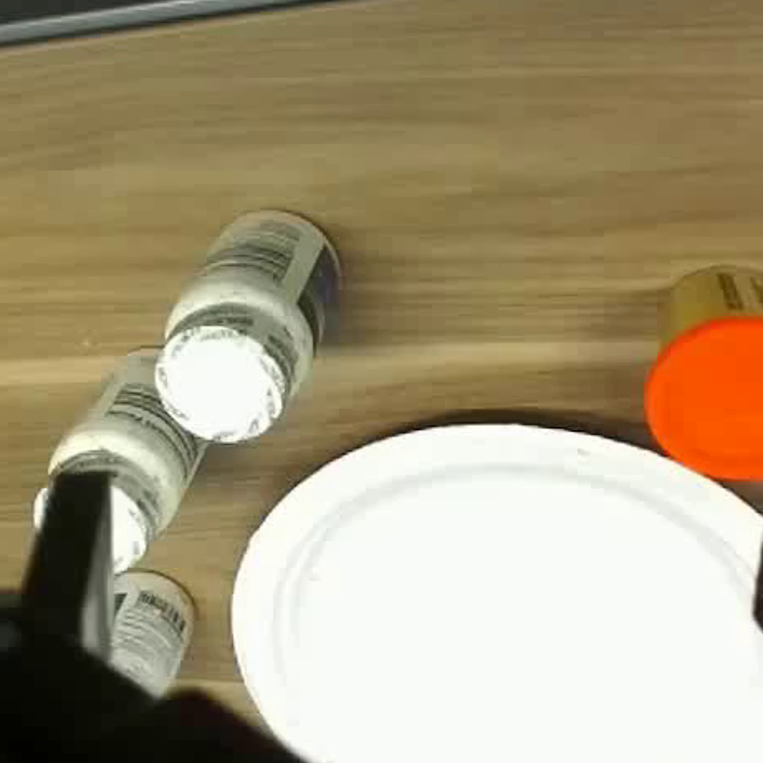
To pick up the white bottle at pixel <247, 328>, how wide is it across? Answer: About 4.5 centimetres.
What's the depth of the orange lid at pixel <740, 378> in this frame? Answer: About 34.8 centimetres.
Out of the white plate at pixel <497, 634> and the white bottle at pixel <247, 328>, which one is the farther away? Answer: The white plate.
